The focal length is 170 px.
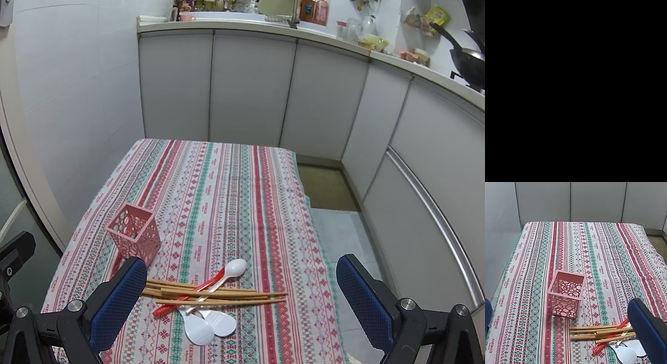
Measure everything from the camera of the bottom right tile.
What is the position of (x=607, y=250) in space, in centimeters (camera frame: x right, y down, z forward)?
(12.1, -8.7, 64.2)

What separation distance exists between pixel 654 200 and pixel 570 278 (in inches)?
42.90

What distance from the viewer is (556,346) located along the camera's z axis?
36.3cm

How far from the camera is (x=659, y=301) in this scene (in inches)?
18.33

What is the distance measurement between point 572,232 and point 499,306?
1.475 ft

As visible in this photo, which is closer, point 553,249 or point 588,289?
point 588,289

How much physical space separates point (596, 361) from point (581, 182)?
1056 mm

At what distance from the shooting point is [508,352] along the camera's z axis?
0.334m

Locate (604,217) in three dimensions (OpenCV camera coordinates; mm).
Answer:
(223, -410, 1217)

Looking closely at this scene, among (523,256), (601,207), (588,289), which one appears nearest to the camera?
(588,289)

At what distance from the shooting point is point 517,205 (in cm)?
108.9

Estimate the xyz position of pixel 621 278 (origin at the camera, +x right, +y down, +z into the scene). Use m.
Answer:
(0.147, 0.018, 0.529)

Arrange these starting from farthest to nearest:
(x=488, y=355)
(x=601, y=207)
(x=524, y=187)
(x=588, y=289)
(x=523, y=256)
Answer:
(x=601, y=207) → (x=524, y=187) → (x=523, y=256) → (x=588, y=289) → (x=488, y=355)

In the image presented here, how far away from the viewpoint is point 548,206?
3.697 feet

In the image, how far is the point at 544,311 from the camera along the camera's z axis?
0.428 metres

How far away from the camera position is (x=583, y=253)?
0.619 metres

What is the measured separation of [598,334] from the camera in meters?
0.378

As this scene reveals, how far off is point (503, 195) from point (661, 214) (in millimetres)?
1173

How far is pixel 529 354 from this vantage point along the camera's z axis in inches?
13.34

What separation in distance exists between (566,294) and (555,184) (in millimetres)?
871

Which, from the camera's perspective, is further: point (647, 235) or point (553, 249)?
point (647, 235)

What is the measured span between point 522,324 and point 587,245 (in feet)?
1.306

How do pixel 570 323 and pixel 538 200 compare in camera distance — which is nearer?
pixel 570 323
